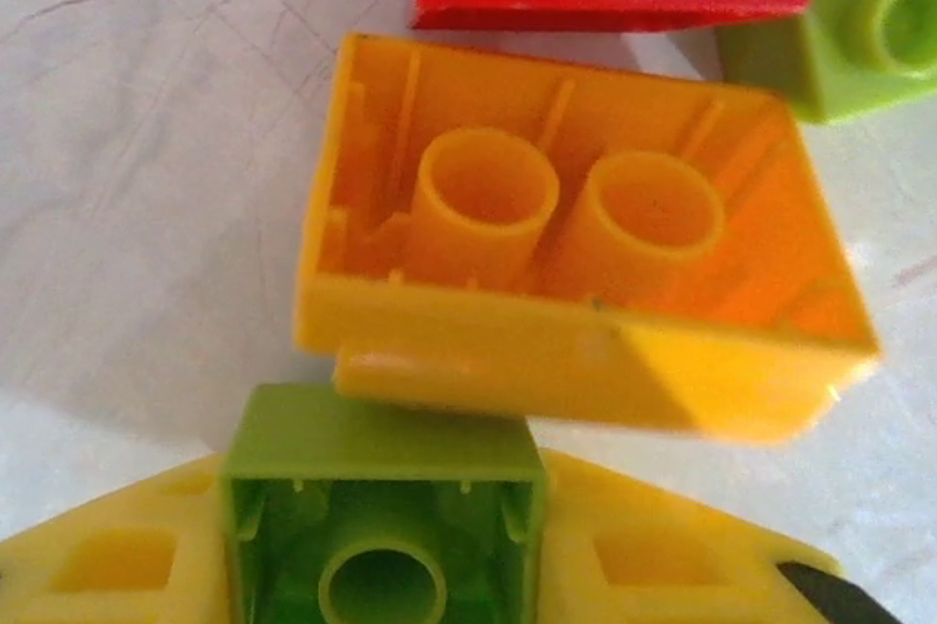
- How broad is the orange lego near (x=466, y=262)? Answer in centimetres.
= 4.6
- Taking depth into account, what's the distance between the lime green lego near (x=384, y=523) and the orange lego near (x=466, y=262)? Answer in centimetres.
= 2.7
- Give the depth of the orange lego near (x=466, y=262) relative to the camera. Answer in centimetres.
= 6.6
